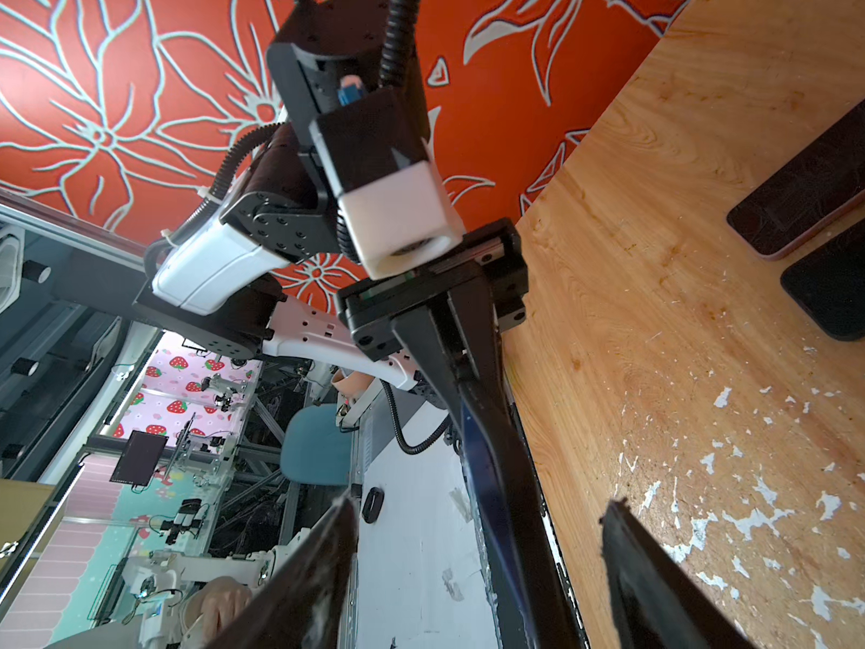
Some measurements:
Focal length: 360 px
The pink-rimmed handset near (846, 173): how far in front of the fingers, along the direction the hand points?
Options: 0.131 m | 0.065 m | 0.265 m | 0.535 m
0.265 m
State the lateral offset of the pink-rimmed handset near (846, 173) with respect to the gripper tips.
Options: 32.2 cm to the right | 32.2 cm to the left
32.2 cm to the right
